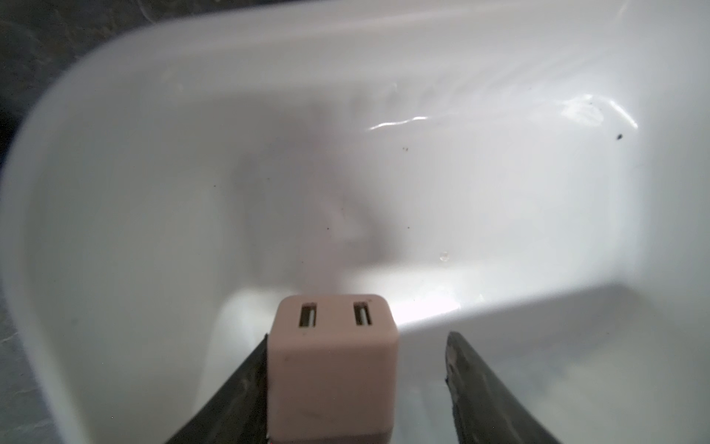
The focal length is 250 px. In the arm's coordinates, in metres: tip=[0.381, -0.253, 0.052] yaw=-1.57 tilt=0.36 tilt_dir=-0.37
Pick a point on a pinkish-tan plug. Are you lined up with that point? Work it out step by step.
Pinkish-tan plug: pixel (334, 338)
Going straight down, the gripper lands at: (348, 311)
Error right in the image ~ -0.010 m
Error up in the image ~ 0.021 m, after correcting for the viewing angle (in raw pixels, the point is below the landing spot)
Image right, in the arm's axes = (cos(yaw), sin(yaw)) = (cos(-1.57), sin(-1.57)) = (0.001, -1.000)
Image up, in the arm's axes = (-sin(yaw), cos(yaw)) = (1.000, 0.001)
Move = error right * image right + error up * image up = -0.010 * (0.001, -1.000) + 0.021 * (1.000, 0.001) = (0.021, 0.010) m
Goal = tip + move = (0.381, -0.253) + (0.021, 0.010) = (0.402, -0.243) m
Distance to move = sqrt(0.021**2 + 0.010**2) = 0.023 m
Lined up (within 0.02 m)? 0.023 >= 0.02, so no
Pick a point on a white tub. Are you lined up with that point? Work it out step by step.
White tub: pixel (459, 158)
Going straight down, the gripper lands at: (348, 311)
Error right in the image ~ 0.053 m
Error up in the image ~ 0.072 m
Image right, in the arm's axes = (cos(yaw), sin(yaw)) = (cos(-1.57), sin(-1.57)) = (0.001, -1.000)
Image up, in the arm's axes = (-sin(yaw), cos(yaw)) = (1.000, 0.001)
Move = error right * image right + error up * image up = 0.053 * (0.001, -1.000) + 0.072 * (1.000, 0.001) = (0.072, -0.053) m
Goal = tip + move = (0.381, -0.253) + (0.072, -0.053) = (0.453, -0.306) m
Distance to move = sqrt(0.072**2 + (-0.053)**2) = 0.089 m
Lined up (within 0.02 m)? 0.089 >= 0.02, so no
